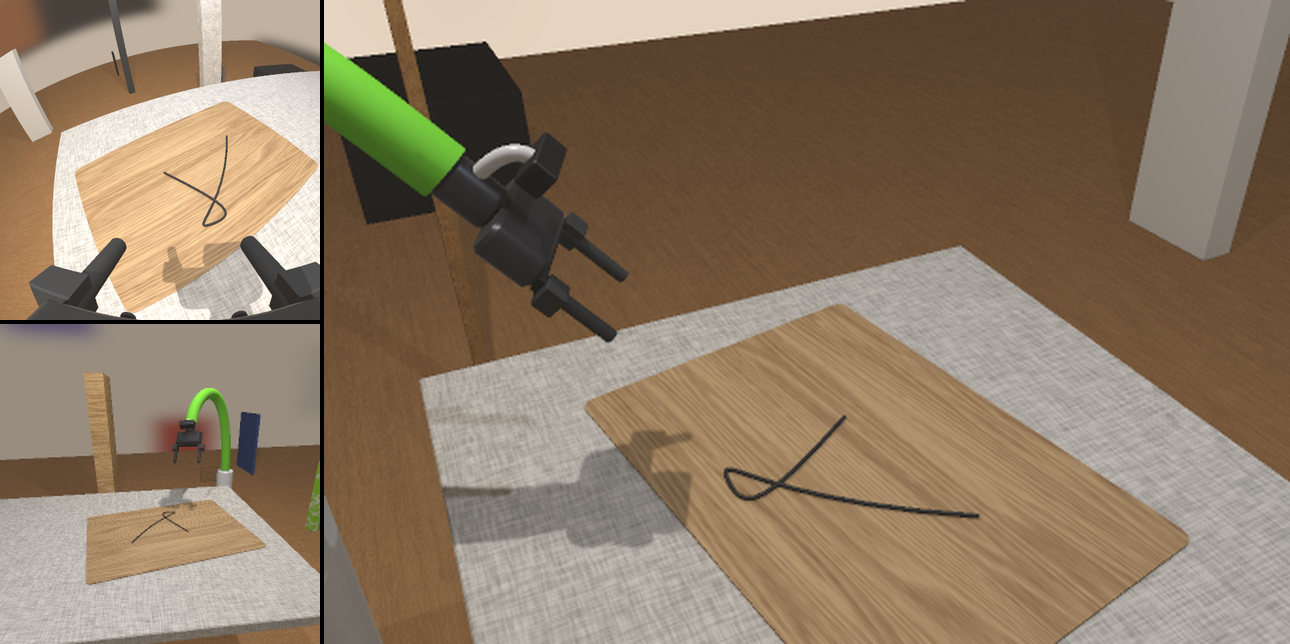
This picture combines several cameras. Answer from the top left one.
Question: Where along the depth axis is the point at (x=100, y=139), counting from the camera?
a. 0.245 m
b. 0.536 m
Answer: b

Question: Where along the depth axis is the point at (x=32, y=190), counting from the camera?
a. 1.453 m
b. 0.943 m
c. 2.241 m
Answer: a

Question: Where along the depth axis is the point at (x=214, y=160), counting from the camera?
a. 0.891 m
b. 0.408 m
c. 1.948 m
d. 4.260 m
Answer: b

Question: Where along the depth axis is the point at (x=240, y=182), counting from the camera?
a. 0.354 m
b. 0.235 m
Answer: a

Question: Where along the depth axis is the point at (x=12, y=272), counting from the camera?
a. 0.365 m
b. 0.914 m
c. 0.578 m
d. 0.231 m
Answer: b

